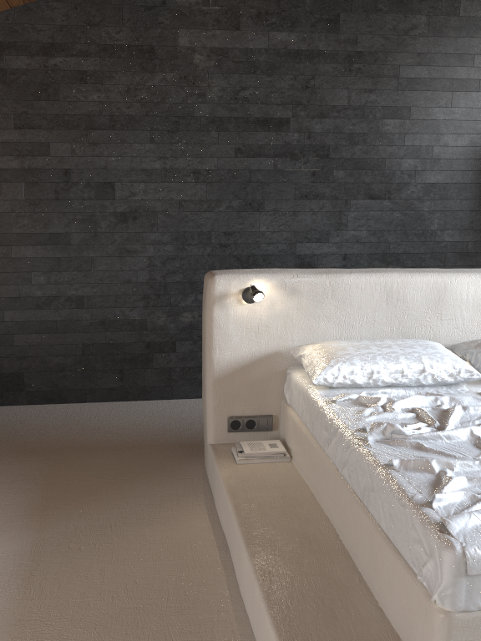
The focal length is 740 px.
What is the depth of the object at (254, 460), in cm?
376.3
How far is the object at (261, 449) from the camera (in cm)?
376.8
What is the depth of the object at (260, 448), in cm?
376.4
